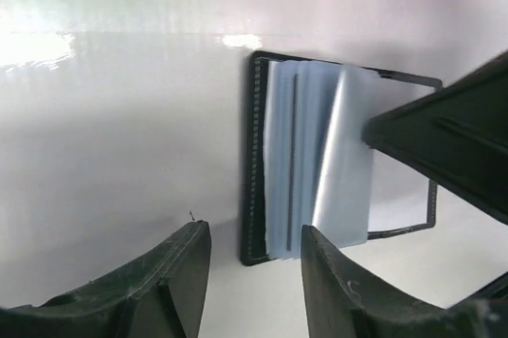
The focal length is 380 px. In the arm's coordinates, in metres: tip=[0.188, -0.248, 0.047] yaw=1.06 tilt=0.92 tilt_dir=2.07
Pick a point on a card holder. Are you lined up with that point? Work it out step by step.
Card holder: at (254, 252)
Going straight down, the gripper lands at: (209, 209)
Offset right in the image ≈ 0.021 m
Offset up in the image ≈ -0.024 m
Image right, in the arm's axes = (cos(yaw), sin(yaw)) = (cos(1.06), sin(1.06)) = (0.489, 0.872)
Image up, in the arm's axes = (-sin(yaw), cos(yaw)) = (-0.872, 0.489)
Move = offset right · image right + offset up · image up = 0.021 · (0.489, 0.872) + (-0.024) · (-0.872, 0.489) = (0.031, 0.007) m
New position = tip + move = (0.188, -0.248) + (0.031, 0.007) = (0.219, -0.241) m
Distance to move = √(0.031² + 0.007²) = 0.032 m
Lined up (within 0.02 m)? 0.032 ≥ 0.02, so no
